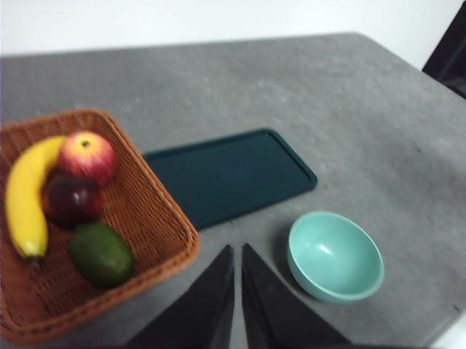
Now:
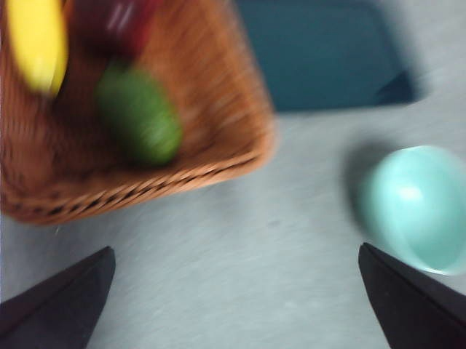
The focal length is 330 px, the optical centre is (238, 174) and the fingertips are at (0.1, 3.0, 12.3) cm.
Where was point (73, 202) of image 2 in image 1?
[58, 319]
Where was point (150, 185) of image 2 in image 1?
[112, 293]
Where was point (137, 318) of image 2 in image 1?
out of view
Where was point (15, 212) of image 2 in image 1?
[19, 336]
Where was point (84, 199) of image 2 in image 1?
[66, 317]
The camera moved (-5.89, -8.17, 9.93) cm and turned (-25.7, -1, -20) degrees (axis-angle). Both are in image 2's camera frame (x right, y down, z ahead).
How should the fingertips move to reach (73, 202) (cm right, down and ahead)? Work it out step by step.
Same point in image 1: (58, 319)
Lens distortion: small
With the camera's turn undone = (58, 319) rotated by (25.7, 1, 20) degrees = (62, 101)
Shift in y = 101 - 202 = -101 px
Pixels from centre = 101 - 174 = -73 px
Depth = (focal length * move down - pixels from centre * move ahead) / shift = (330 * (-8.17) - (-73) * 9.93) / (-101) = (-2696.1 - (-724.89)) / (-101) = -1971.21 / (-101) = 19.5 cm
Right of the camera = (x - centre x) * depth / focal length = (73 - 238) * 19.5 / 330 = -9.8 cm
Down from the camera = (y - centre y) * depth / focal length = (202 - 174) * 19.5 / 330 = 1.7 cm
Offset = (right, down, depth) - fingertips = (-9.8, 1.7, 19.5) - (0.1, 3.0, 12.3) = (-9.9, -1.3, 7.2) cm
Between the fingers? no
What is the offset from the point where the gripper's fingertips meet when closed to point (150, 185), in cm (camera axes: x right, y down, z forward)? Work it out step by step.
Same point in image 1: (112, 293)
Lens distortion: small
With the camera's turn undone = (112, 293) rotated by (25.7, 1, 20) degrees = (115, 96)
Shift in y = 96 - 185 = -89 px
Pixels from centre = 96 - 174 = -78 px
Depth = (focal length * move down - pixels from centre * move ahead) / shift = (330 * (-8.17) - (-78) * 9.93) / (-89) = (-2696.1 - (-774.54)) / (-89) = -1921.56 / (-89) = 21.6 cm
Right of the camera = (x - centre x) * depth / focal length = (150 - 238) * 21.6 / 330 = -5.8 cm
Down from the camera = (y - centre y) * depth / focal length = (185 - 174) * 21.6 / 330 = 0.7 cm
Offset = (right, down, depth) - fingertips = (-5.8, 0.7, 21.6) - (0.1, 3.0, 12.3) = (-5.9, -2.3, 9.3) cm
Between the fingers? no
